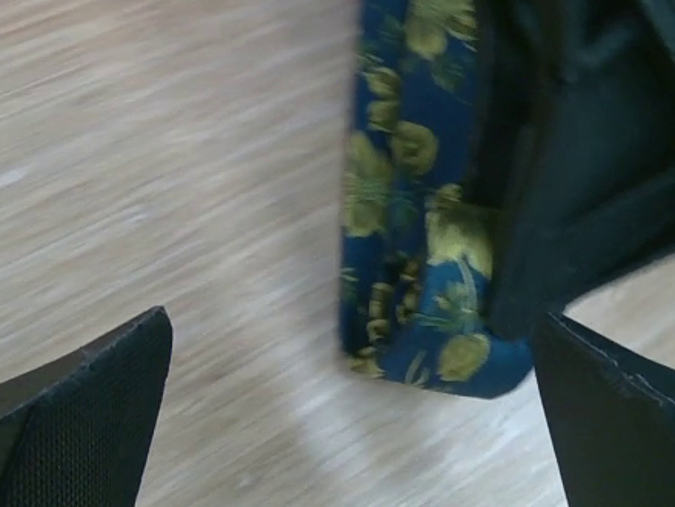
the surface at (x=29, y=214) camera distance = 23.5 cm
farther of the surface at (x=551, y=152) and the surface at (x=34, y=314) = The surface at (x=34, y=314)
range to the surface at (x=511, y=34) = 17.7 cm
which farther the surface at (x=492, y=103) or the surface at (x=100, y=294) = The surface at (x=100, y=294)
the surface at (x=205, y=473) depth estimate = 21.8 cm
